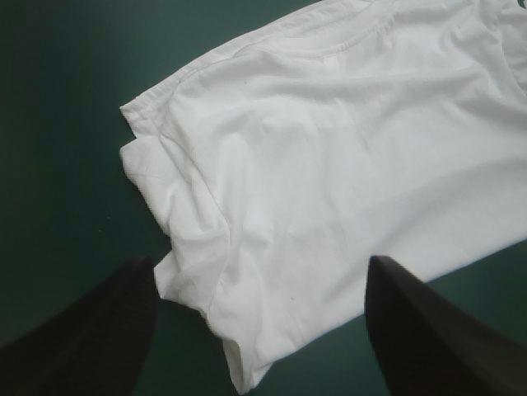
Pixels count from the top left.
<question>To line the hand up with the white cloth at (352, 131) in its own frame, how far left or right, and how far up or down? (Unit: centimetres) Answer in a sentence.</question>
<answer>To center the white cloth at (352, 131) on the tool axis, the gripper moves 9.1 cm to the right and 2.8 cm down.</answer>
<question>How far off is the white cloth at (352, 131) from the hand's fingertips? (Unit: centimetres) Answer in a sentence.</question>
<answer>From the fingertips, the distance to the white cloth comes to 30.7 cm.</answer>
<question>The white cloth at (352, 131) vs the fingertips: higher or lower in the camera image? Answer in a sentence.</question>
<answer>The white cloth at (352, 131) is higher in the camera image.</answer>
